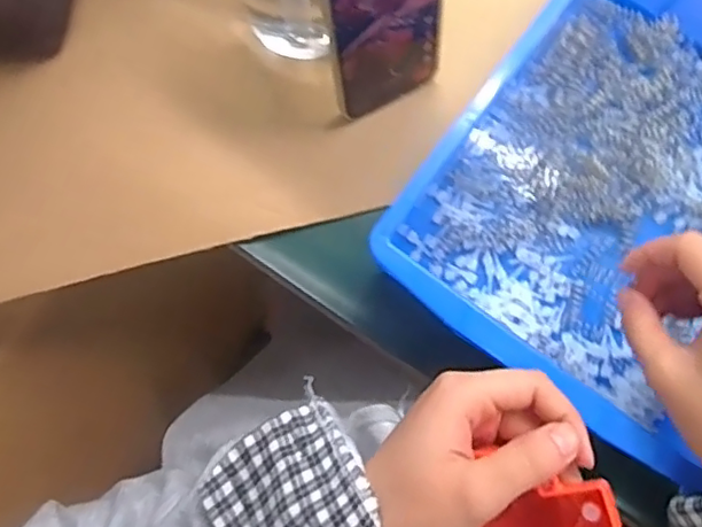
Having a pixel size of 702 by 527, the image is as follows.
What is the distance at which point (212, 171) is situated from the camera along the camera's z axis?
0.41 m

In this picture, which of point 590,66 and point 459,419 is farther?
point 590,66

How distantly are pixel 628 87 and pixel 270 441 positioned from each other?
1.021 feet

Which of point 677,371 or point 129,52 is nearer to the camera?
point 677,371

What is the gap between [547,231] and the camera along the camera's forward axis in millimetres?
399

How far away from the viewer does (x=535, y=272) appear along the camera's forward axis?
0.40 m

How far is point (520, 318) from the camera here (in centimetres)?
39.0

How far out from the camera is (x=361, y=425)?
366 millimetres

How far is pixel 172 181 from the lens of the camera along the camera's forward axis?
15.92 inches

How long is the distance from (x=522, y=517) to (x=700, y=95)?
300mm

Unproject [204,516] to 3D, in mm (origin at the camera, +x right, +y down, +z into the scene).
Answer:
(-66, 114, 312)

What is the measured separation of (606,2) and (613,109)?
91 millimetres

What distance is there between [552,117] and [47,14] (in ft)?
1.06

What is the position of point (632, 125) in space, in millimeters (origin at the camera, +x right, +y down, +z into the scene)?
(184, -90, 404)

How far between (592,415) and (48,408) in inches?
15.51

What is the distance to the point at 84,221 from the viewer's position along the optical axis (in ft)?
1.33

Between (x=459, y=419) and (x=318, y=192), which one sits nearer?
(x=459, y=419)

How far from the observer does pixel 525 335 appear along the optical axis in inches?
15.24

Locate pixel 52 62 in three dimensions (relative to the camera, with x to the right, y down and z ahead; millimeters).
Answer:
(-193, -132, 418)

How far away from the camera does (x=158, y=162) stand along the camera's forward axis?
0.41 metres

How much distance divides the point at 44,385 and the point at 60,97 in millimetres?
218
